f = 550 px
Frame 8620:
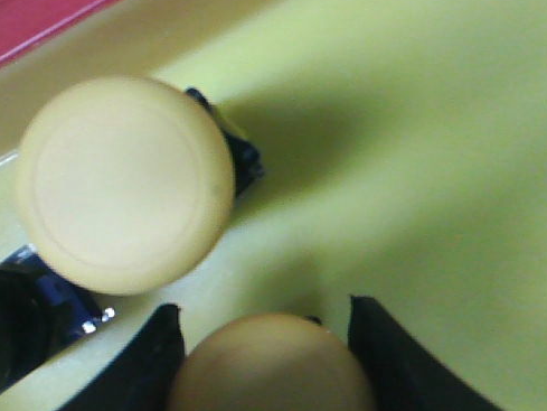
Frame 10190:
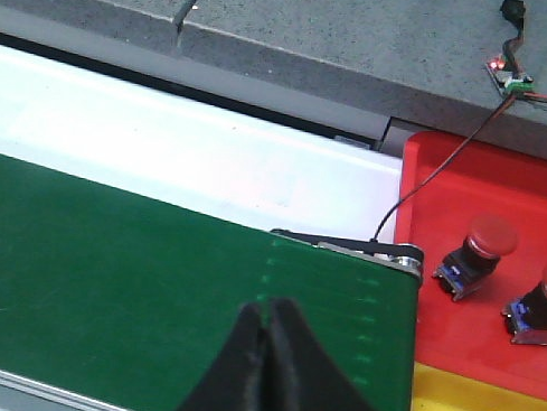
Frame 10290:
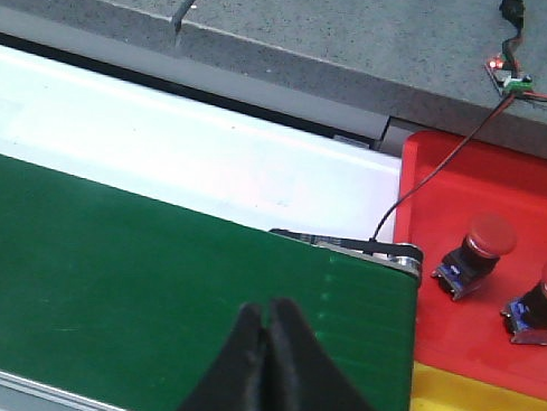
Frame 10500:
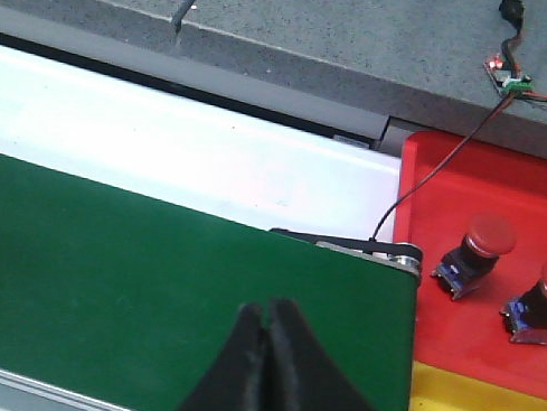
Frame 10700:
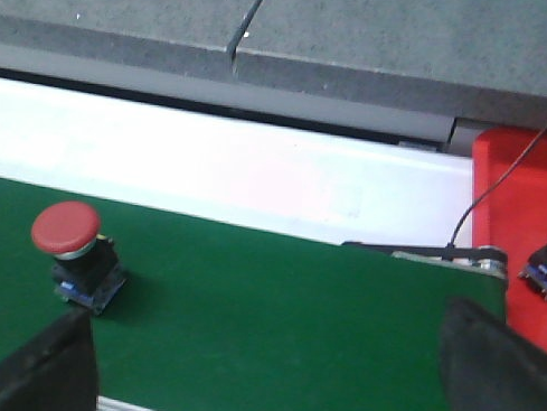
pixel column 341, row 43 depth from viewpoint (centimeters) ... 53.0
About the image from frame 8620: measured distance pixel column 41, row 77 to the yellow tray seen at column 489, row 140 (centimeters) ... 13.0
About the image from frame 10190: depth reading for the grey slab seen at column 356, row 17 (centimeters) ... 56.2
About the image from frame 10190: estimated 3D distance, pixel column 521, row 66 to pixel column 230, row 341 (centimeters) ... 54.2
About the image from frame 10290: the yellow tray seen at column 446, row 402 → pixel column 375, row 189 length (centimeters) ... 20.9
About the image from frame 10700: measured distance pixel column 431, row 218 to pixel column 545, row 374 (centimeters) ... 43.9
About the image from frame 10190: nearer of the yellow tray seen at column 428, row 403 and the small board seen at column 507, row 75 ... yellow tray
